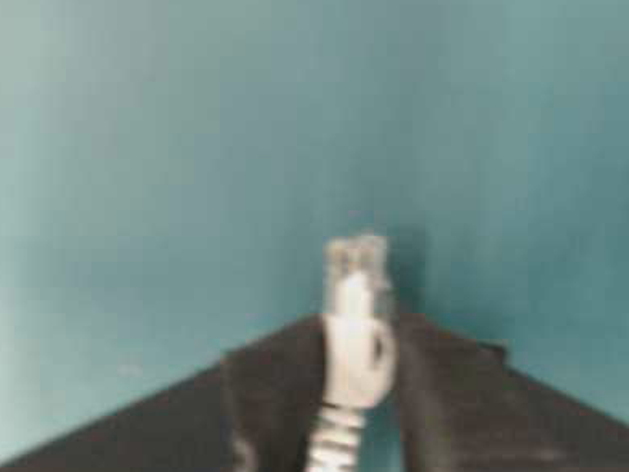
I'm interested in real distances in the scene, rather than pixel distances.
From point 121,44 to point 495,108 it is 63 mm.
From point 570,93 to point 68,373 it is 96 mm.
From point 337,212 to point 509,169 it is 29 mm.
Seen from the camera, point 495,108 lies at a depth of 171 mm.
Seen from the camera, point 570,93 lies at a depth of 170 mm.
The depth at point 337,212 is 174 mm.
